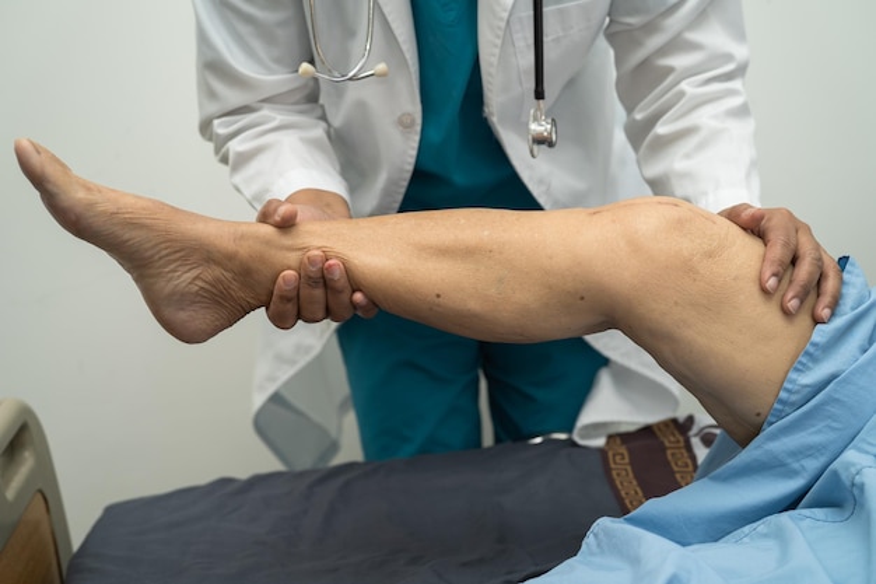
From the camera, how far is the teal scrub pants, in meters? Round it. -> 1.8 metres or so.
